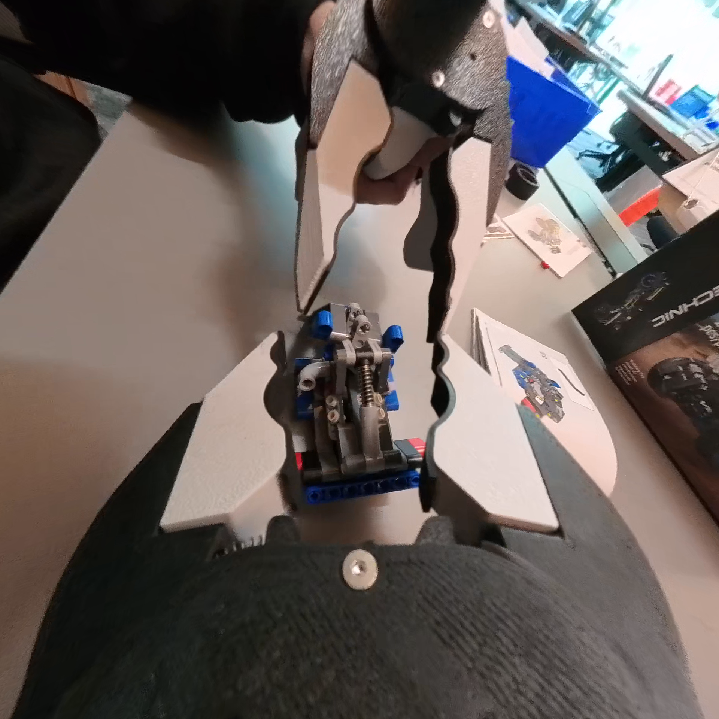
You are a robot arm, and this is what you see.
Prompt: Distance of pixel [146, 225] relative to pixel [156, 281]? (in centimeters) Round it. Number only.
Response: 5

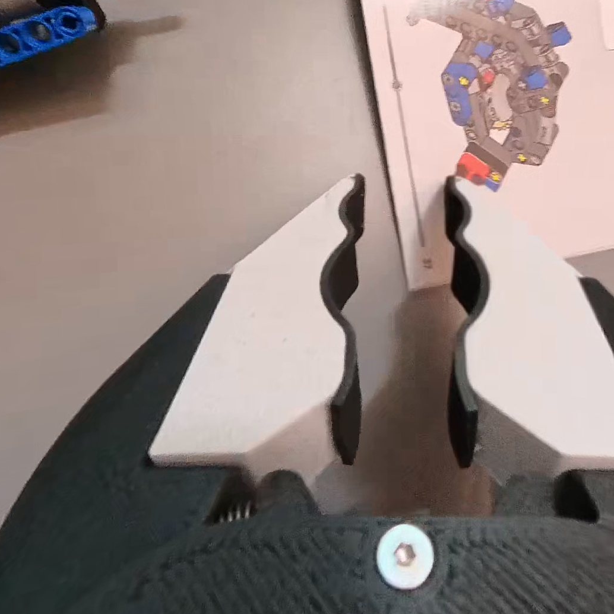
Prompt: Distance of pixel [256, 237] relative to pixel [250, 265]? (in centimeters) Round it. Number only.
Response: 5

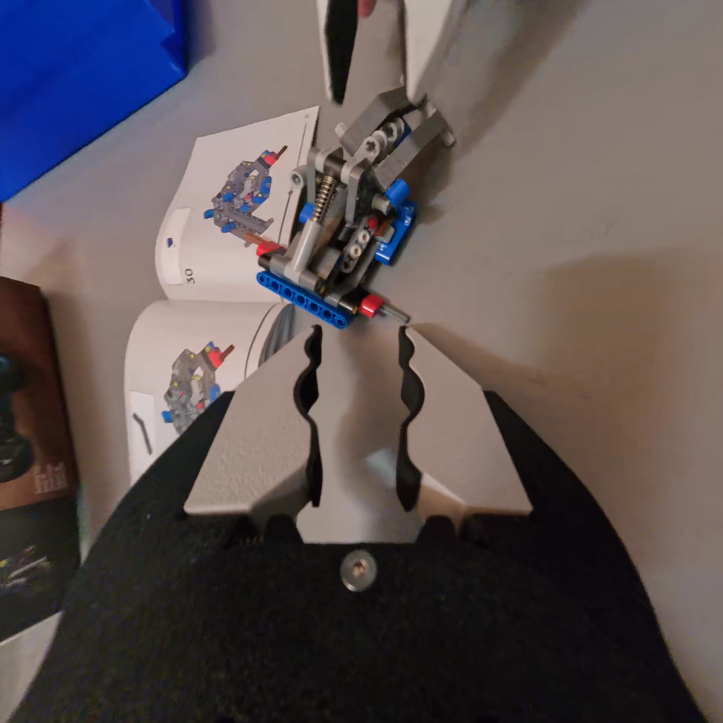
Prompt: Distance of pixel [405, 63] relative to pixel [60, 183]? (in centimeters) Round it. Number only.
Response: 36

